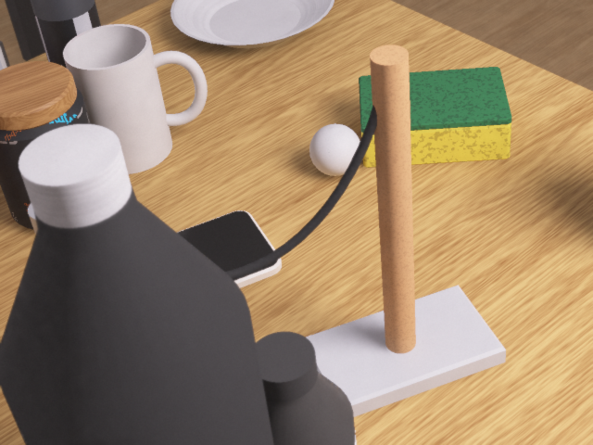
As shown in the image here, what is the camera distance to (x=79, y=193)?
287 millimetres

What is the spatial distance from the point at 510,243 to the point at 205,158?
258 millimetres

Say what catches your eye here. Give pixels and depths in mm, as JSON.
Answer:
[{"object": "ball", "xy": [334, 148], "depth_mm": 751}]

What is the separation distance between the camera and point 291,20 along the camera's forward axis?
960 mm

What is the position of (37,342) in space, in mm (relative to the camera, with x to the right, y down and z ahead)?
(-81, 37, 313)

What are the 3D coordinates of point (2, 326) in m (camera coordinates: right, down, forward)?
(-0.201, 0.071, 0.688)

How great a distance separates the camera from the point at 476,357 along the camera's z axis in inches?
23.95

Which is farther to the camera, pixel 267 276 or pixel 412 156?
pixel 412 156

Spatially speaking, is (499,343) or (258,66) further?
(258,66)

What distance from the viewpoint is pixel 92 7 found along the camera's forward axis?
2.725ft

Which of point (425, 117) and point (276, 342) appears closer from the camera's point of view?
point (276, 342)

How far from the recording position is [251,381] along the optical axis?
0.346 m

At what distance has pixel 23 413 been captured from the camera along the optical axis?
0.322 metres

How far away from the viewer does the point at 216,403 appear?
32.5cm

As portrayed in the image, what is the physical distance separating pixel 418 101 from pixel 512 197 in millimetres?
105

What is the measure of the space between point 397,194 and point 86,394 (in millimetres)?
262

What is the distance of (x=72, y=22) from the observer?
821 mm

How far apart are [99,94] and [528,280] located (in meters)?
0.343
